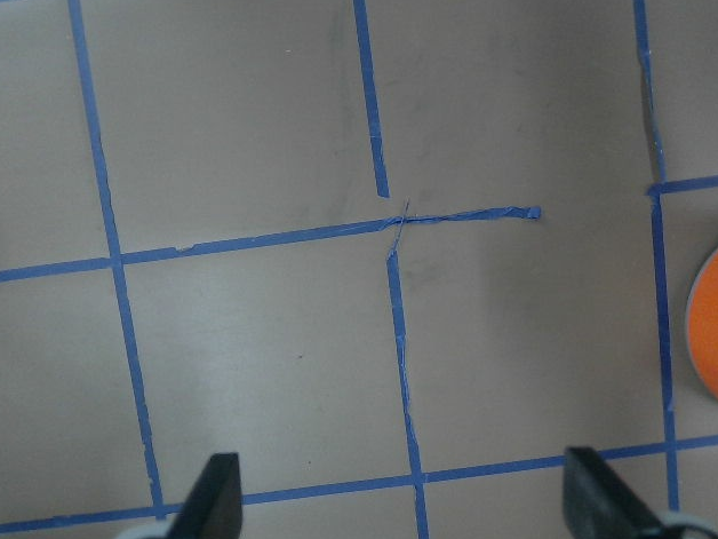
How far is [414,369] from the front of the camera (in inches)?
19.13

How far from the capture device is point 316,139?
1.521 feet

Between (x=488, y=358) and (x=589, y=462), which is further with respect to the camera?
(x=488, y=358)

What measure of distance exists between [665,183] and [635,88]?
0.286 feet

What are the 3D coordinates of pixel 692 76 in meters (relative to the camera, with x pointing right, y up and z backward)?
(0.288, 0.167, -0.457)

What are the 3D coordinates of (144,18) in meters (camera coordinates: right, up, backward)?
(-0.183, 0.214, -0.453)

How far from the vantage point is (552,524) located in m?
0.50

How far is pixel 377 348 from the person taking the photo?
0.48 meters

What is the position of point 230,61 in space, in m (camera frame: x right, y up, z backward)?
(-0.111, 0.179, -0.457)

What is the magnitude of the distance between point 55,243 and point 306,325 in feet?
0.78

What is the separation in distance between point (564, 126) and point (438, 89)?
0.11 meters

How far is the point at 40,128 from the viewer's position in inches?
18.22

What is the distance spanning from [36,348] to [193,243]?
0.18 meters

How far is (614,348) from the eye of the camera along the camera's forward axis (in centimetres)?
48.4

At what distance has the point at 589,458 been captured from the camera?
13.6cm

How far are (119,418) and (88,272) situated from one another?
13.7cm

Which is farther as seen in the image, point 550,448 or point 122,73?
point 550,448

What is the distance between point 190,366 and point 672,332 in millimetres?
441

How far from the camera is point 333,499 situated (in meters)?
0.50

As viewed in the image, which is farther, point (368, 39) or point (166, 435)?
point (166, 435)

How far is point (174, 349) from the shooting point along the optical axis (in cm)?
48.4
